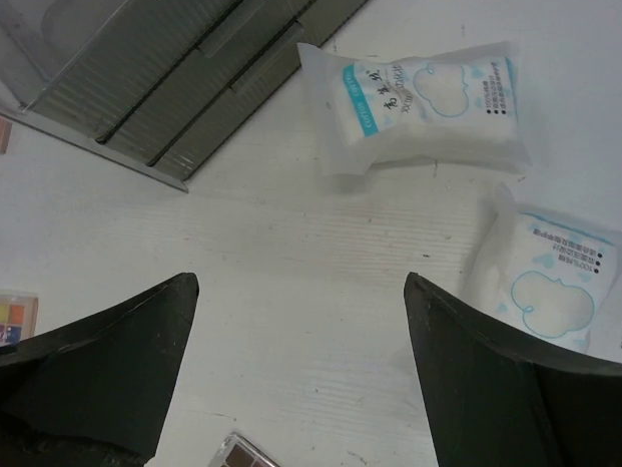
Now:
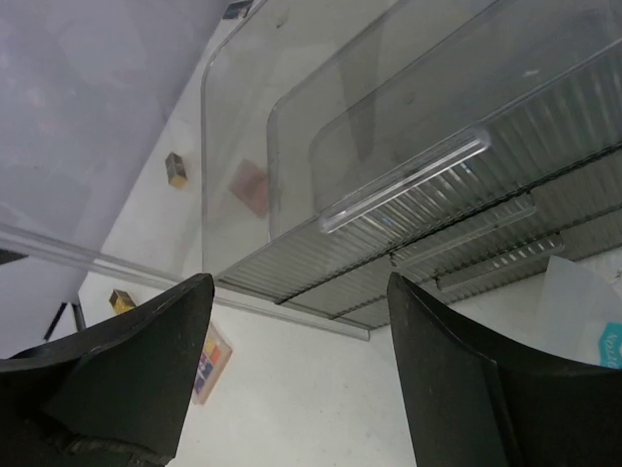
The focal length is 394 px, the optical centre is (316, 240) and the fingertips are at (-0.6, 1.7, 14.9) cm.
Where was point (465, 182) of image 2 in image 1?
out of view
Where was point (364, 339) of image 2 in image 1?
[183, 190]
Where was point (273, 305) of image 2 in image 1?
[96, 144]
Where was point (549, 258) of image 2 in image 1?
[297, 47]
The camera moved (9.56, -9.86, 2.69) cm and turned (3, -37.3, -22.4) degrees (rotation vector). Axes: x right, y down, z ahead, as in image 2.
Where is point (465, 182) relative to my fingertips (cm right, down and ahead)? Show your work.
In image 1: out of view, so can't triangulate
Depth ≈ 14.7 cm
Right of the camera = (x − centre x) × depth / focal length = (465 − 316) × 14.7 / 394 = 5.6 cm
Down from the camera = (y − centre y) × depth / focal length = (182 − 240) × 14.7 / 394 = -2.2 cm
Offset = (right, down, depth) − fingertips = (5.6, -2.2, 14.7) − (-0.6, 1.7, 14.9) = (6.2, -3.9, -0.2) cm
Between the fingers? no
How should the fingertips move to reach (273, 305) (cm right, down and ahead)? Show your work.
In image 1: (96, 144)
Lens distortion: small
Without the rotation = (96, 144) rotated by (-3, 37.3, 22.4) degrees = (410, 153)
Shift in y = 153 − 305 = -152 px
Pixels from centre = 153 − 240 = -87 px
Depth = (focal length × move down − pixels from centre × move ahead) / shift = (394 × (-9.86) − (-87) × 2.69) / (-152) = (-3884.84 − (-234.03)) / (-152) = -3650.81 / (-152) = 24.0 cm
Right of the camera = (x − centre x) × depth / focal length = (273 − 316) × 24.0 / 394 = -2.6 cm
Down from the camera = (y − centre y) × depth / focal length = (305 − 240) × 24.0 / 394 = 4.0 cm
Offset = (right, down, depth) − fingertips = (-2.6, 4.0, 24.0) − (-0.6, 1.7, 14.9) = (-2.0, 2.3, 9.1) cm
Between the fingers? no
